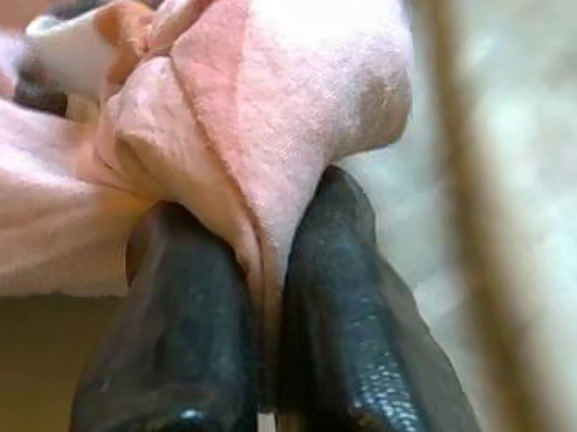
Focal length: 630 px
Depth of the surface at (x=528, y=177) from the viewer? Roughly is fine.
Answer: around 16 centimetres
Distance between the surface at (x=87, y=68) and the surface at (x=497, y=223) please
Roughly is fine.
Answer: around 10 centimetres
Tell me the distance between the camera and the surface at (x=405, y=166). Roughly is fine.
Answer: around 16 centimetres
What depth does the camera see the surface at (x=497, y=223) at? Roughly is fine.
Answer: around 16 centimetres
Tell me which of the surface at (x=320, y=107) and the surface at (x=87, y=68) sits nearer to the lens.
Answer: the surface at (x=320, y=107)
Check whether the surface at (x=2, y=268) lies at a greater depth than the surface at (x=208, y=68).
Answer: yes
